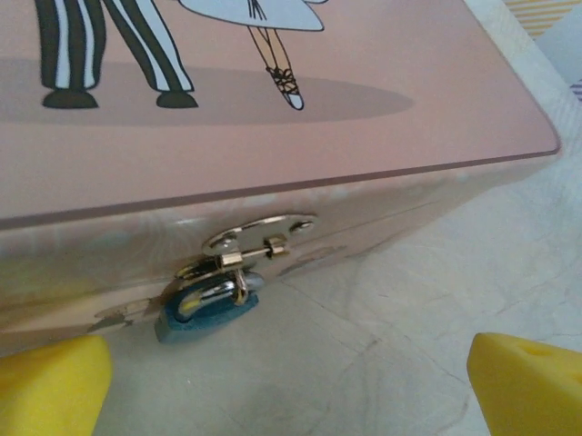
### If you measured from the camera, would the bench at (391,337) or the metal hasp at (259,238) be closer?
The metal hasp.

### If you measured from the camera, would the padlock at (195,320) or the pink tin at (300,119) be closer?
The pink tin.

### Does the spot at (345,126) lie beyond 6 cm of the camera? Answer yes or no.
Yes.

